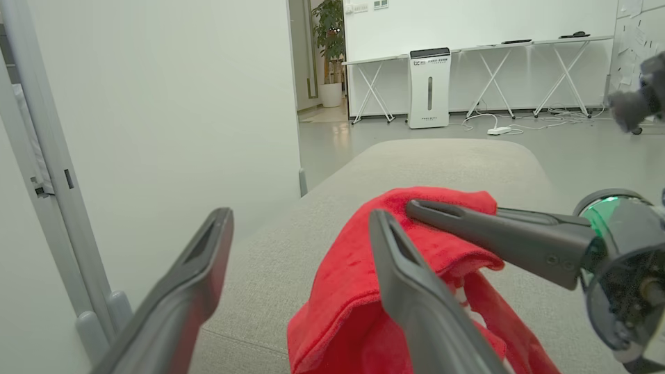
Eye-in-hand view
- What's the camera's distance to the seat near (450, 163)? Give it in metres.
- Depth: 0.894 m.
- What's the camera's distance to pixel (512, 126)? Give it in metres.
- Depth: 3.260 m.
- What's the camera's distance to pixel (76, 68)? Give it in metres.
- Depth: 0.550 m.
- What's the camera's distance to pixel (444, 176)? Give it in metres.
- Depth: 0.787 m.
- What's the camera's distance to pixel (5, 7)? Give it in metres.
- Depth: 0.446 m.
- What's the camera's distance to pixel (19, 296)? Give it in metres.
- Depth: 0.465 m.
